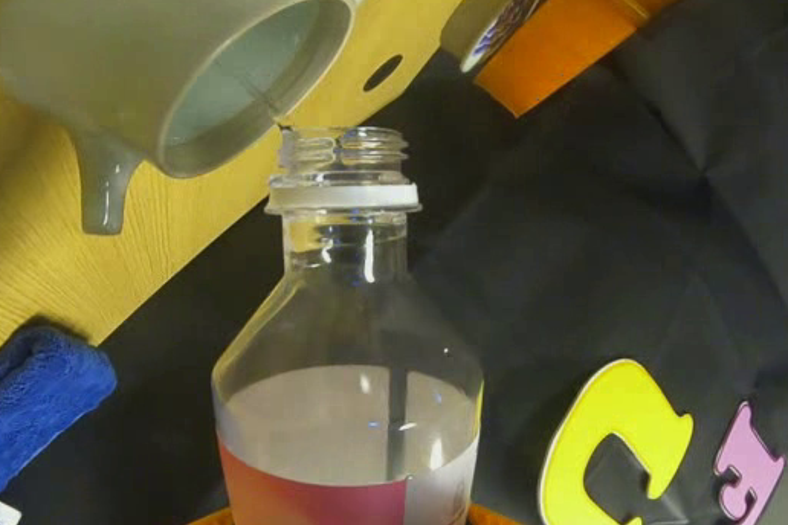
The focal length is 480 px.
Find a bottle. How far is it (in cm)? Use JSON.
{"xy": [347, 370], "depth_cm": 8.0}
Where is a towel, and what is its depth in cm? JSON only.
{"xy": [41, 385], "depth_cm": 28.1}
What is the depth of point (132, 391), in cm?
41.6
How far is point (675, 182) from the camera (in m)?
0.540
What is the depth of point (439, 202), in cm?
56.0
